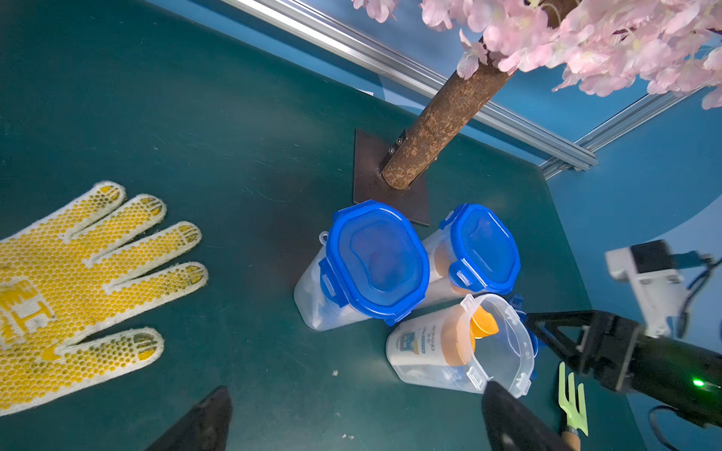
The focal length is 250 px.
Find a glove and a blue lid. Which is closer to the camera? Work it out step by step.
Glove: pixel (73, 287), depth ≈ 21.1 cm
Blue lid: pixel (374, 265), depth ≈ 19.0 cm
Comparison: 19.0 < 21.1
Closer to the camera: blue lid
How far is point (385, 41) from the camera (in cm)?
39.9
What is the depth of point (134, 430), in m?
0.203
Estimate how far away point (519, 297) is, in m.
0.461
